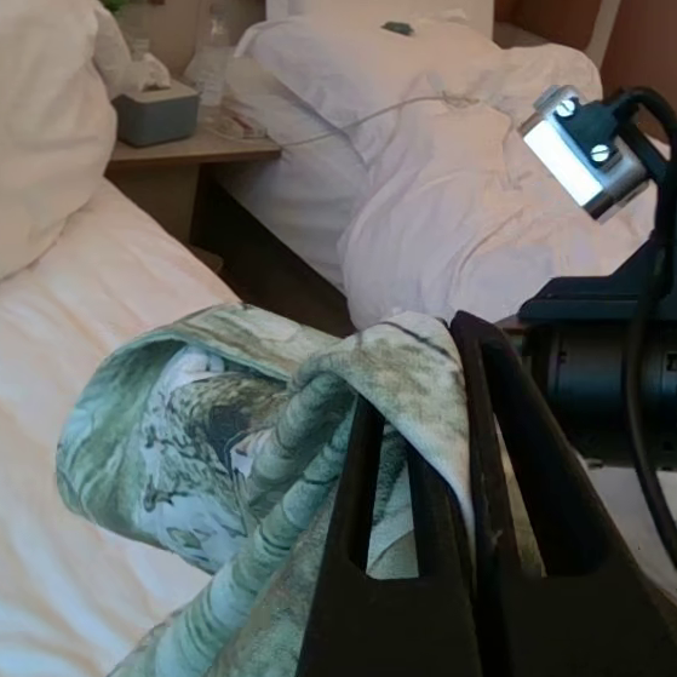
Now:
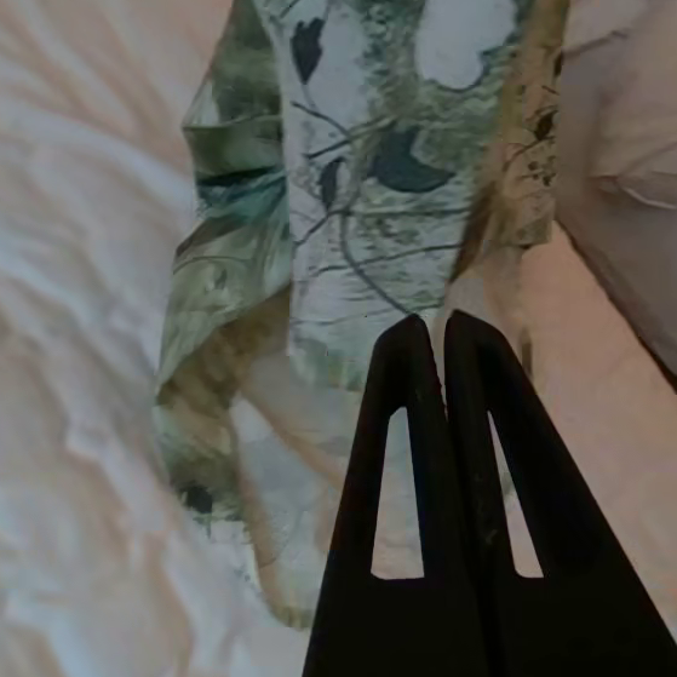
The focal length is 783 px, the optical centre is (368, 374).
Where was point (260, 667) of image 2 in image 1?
out of view
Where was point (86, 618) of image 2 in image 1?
out of view
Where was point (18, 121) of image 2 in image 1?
out of view
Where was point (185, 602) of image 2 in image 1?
out of view
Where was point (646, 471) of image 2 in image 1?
out of view
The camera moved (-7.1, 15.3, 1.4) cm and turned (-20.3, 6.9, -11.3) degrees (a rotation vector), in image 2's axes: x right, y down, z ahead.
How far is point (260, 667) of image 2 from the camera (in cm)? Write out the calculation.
Match in image 1: out of view, so can't triangulate
Depth: about 37.8 cm
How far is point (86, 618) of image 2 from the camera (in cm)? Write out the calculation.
Match in image 1: out of view, so can't triangulate
Depth: about 35.7 cm
